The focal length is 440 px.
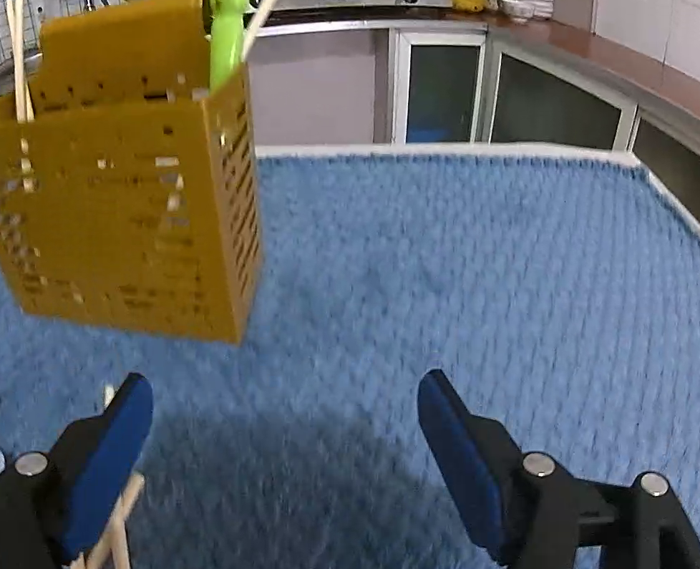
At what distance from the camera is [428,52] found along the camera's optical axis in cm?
108.1

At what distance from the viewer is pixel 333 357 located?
22.0cm

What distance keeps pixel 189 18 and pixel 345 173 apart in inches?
7.78

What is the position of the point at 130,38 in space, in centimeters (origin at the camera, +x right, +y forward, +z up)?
(-11.1, 18.3, 12.9)

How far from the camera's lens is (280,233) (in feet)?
0.966

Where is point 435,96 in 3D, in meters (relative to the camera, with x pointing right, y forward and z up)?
(0.263, 1.186, 0.538)

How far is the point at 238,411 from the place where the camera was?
0.634 feet

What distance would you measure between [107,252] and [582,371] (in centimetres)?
25.4

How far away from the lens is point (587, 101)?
0.862 m

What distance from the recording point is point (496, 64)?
1.104 meters

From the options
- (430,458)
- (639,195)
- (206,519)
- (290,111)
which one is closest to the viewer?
(206,519)

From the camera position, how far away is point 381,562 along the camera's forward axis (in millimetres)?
146

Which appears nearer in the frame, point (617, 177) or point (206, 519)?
point (206, 519)

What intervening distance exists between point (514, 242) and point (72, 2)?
1.529 m

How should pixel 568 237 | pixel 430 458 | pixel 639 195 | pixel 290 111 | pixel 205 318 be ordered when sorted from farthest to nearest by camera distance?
pixel 290 111 > pixel 639 195 > pixel 568 237 > pixel 205 318 > pixel 430 458

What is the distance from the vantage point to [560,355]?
0.225m

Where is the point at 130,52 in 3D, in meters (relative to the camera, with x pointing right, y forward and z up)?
(-0.113, 0.188, 0.123)

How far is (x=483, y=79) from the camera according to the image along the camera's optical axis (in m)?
1.177

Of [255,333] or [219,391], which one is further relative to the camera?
[255,333]

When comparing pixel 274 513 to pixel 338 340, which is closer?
pixel 274 513

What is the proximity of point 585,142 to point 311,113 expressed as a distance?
2.393ft

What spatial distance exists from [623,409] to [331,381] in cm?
16.0

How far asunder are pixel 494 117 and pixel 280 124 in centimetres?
64.2
